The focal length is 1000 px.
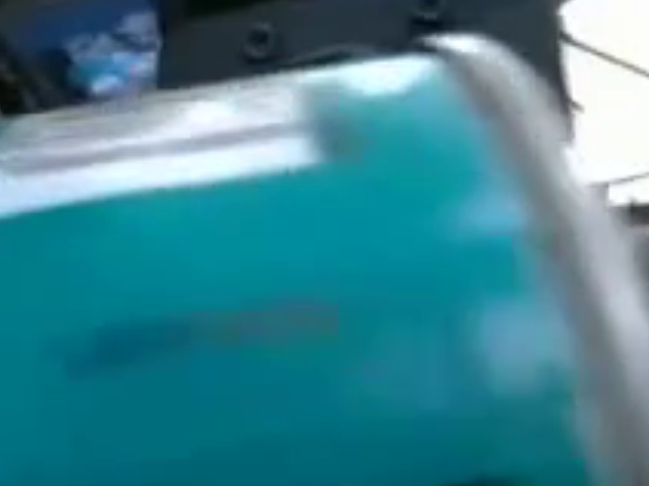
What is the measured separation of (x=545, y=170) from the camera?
0.07 m

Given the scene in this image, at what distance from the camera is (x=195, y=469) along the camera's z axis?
53 millimetres

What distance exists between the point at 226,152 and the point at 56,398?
22 millimetres

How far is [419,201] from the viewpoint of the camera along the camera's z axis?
6.4 centimetres

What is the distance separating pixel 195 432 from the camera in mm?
54

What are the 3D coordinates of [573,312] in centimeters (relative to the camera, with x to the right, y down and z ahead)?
(1.4, 0.4, 5.8)

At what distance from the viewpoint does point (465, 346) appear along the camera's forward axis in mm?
57

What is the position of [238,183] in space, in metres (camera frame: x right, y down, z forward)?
(-0.006, -0.004, 0.066)

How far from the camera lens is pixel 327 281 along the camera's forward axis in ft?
0.20

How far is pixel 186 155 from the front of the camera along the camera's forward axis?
69 millimetres

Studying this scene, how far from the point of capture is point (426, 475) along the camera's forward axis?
0.05 meters

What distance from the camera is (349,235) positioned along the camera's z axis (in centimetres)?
6.2

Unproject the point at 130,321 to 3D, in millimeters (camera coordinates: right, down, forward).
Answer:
(-12, 5, 58)
